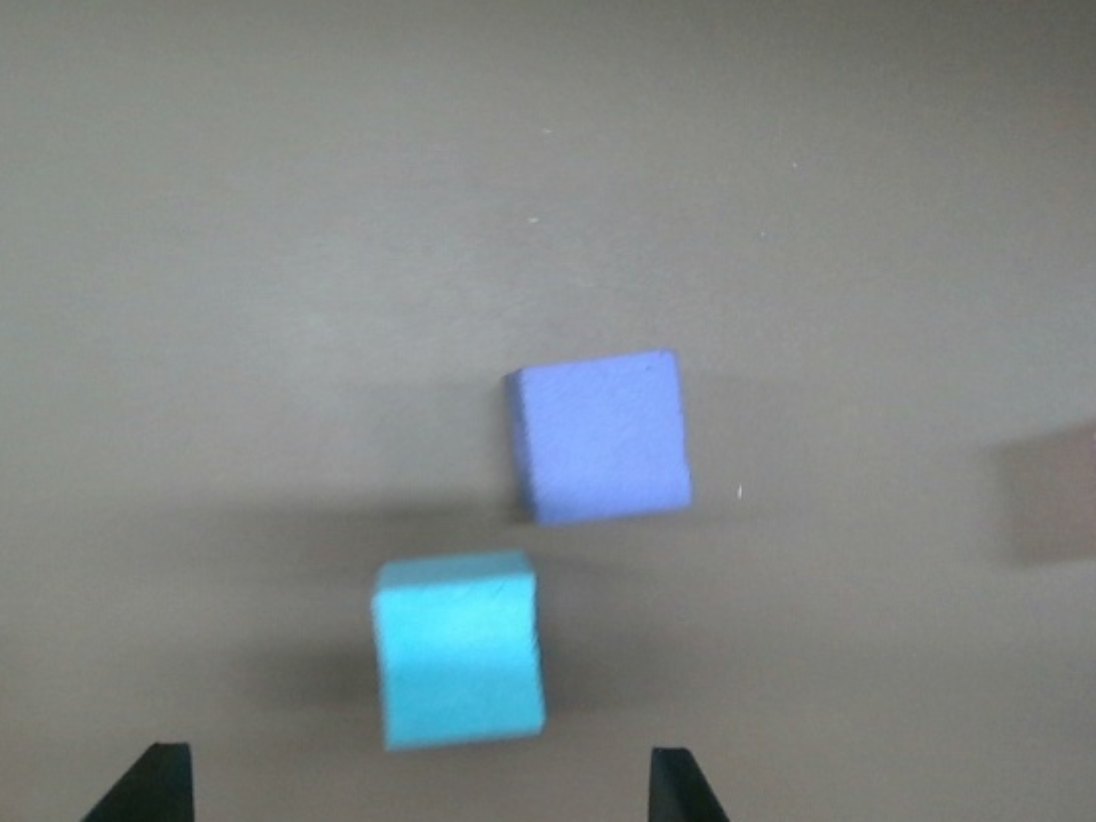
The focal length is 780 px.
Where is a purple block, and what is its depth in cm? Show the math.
Location: (600, 436)
Opposite edges: (588, 360), (608, 517)
Apparent size = √((608 - 588)² + (517 - 360)²) = 158 px
Physical size ≈ 5.8 cm
Distance = focal length × physical size / apparent size = 780 × 5.8 / 158 = 28.6 cm
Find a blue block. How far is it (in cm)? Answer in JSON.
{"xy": [457, 650], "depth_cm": 29.0}
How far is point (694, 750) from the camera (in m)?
0.359
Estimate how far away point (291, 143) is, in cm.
33.2
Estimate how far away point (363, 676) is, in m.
0.349
